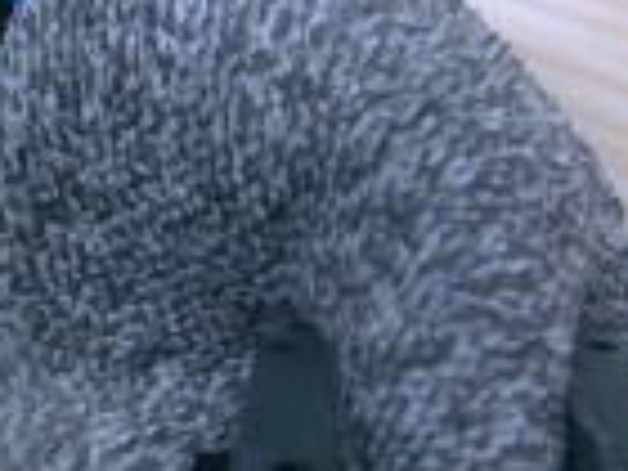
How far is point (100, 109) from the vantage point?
0.091 meters

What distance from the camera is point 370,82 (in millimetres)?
87

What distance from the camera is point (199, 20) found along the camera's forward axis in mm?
91

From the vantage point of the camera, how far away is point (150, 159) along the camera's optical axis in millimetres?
91

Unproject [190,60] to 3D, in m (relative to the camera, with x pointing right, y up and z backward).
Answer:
(-0.011, 0.015, -0.090)

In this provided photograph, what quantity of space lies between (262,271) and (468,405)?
0.084ft

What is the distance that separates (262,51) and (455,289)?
2.8 cm

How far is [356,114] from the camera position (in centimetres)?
8.6

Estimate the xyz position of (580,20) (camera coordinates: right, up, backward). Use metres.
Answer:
(0.048, 0.039, -0.180)

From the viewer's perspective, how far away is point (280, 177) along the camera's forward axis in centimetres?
8.9

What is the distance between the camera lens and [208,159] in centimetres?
9.0

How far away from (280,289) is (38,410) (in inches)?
1.01

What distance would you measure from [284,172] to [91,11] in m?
0.023

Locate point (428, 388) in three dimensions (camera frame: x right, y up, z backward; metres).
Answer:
(0.009, -0.012, -0.075)

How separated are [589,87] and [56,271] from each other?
11.1 centimetres

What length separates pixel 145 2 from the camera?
3.64 inches

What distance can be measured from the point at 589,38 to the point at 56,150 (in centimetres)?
11.7

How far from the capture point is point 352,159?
8.5 cm
